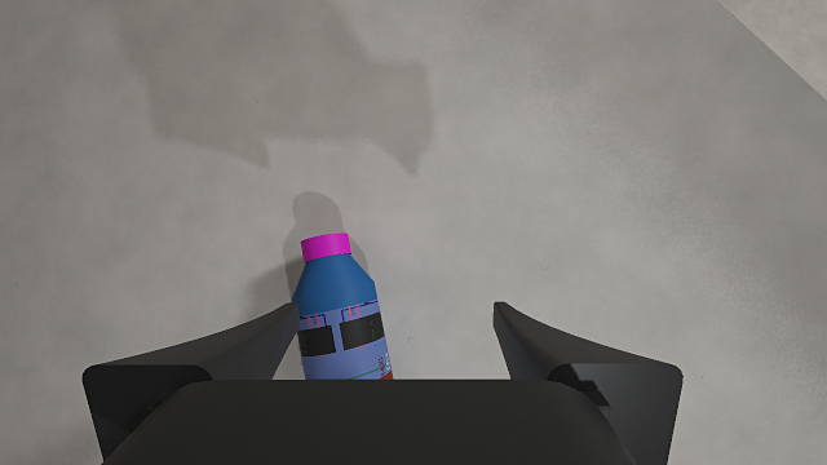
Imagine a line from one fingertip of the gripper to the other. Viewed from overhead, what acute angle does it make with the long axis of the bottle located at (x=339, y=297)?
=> 78°
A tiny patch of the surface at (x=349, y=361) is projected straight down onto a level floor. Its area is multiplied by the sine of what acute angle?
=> 68°
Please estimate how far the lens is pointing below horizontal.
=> 82°
